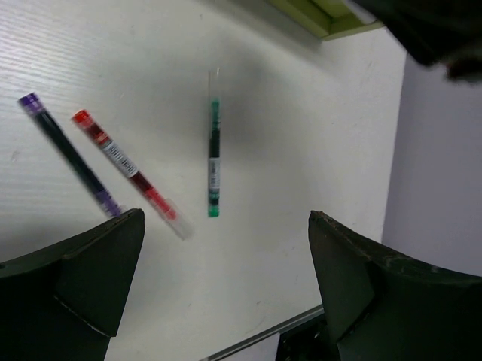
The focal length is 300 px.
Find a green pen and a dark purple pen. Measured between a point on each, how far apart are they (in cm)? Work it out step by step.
Green pen: pixel (215, 101), depth ~ 28.2 cm
Dark purple pen: pixel (31, 103), depth ~ 18.2 cm
Gap in the image plane ~ 11.1 cm
Depth gap = 28.2 - 18.2 = 10.0 cm
Total distance = sqrt(gap in the image plane**2 + depth gap**2) = sqrt(11.1**2 + 10.0**2) = 14.9 cm
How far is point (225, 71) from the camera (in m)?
0.289
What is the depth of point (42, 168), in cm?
19.4
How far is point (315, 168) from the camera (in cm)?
42.2
